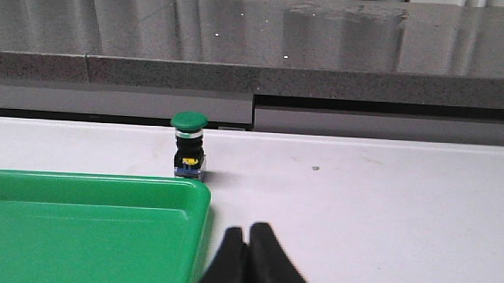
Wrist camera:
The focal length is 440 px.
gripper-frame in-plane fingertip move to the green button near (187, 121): Left: 6.3 cm, then down: 7.3 cm
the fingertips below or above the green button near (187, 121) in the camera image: Below
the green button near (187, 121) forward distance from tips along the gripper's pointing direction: 34.0 cm
